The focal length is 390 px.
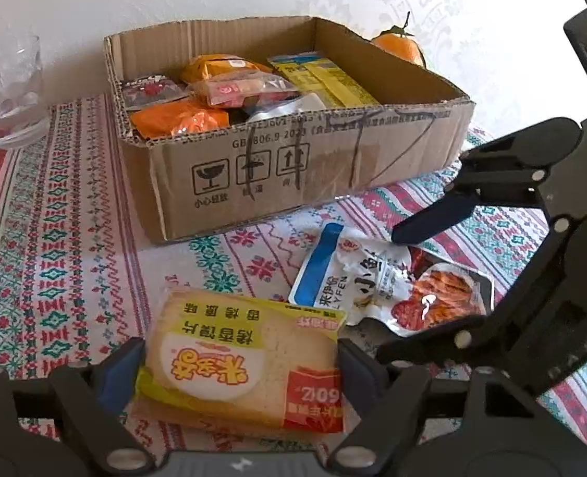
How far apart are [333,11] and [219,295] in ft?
1.44

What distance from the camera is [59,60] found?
0.33m

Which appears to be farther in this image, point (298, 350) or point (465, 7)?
point (465, 7)

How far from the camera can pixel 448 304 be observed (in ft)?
0.67

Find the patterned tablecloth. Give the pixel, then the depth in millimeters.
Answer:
[36, 267], 194 millimeters

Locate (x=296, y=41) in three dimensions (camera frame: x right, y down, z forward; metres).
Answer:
(0.009, -0.236, 0.425)

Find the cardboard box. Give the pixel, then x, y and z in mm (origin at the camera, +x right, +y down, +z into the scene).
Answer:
(297, 173), at (3, -39, 229)

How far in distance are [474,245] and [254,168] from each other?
0.16m

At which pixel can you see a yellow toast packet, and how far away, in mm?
(245, 361), 137 mm

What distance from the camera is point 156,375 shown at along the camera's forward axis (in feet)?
0.42

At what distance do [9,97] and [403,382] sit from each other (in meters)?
0.38

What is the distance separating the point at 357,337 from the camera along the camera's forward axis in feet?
0.62

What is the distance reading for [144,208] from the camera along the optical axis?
20.2cm

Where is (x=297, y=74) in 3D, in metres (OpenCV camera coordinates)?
(0.008, -0.166, 0.370)

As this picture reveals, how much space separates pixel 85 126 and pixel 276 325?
11.93 inches

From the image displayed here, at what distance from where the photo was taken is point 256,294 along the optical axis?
203mm

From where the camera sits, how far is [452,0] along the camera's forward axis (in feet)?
1.66

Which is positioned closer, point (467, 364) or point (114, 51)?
point (467, 364)

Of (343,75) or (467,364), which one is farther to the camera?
(343,75)

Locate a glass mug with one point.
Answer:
(5, 89)

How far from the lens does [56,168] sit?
0.894 feet
